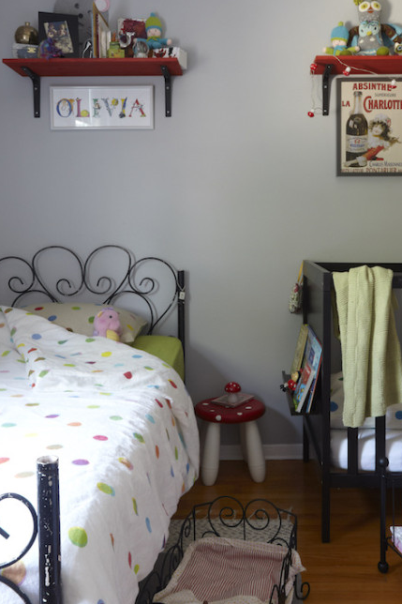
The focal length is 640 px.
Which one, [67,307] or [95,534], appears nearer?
[95,534]

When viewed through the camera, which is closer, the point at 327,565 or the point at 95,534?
the point at 95,534

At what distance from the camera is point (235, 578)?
68.3 inches

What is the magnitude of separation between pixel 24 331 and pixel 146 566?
3.79ft

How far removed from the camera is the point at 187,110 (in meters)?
2.75

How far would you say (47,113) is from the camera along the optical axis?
9.13 ft

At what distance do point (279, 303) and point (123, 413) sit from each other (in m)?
1.37

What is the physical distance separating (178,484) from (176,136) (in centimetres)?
155

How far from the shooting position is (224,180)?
2781mm

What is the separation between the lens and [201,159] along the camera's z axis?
278 cm

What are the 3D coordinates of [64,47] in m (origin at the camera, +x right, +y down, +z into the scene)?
(-0.55, -1.03, 2.58)

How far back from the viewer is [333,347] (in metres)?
2.84

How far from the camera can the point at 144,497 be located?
1.40 meters

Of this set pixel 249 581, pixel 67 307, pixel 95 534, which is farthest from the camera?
pixel 67 307

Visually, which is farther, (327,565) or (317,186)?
(317,186)

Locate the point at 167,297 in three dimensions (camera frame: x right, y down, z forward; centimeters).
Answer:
(-15, -2, 285)

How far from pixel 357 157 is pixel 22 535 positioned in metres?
2.20

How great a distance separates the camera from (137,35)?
8.58ft

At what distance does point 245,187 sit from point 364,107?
611mm

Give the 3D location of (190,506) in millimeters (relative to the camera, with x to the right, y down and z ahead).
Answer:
(-35, 741, 2385)

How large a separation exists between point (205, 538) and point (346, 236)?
4.74ft

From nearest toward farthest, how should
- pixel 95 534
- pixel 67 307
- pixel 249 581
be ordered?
pixel 95 534 → pixel 249 581 → pixel 67 307

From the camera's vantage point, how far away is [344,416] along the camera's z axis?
80.6 inches
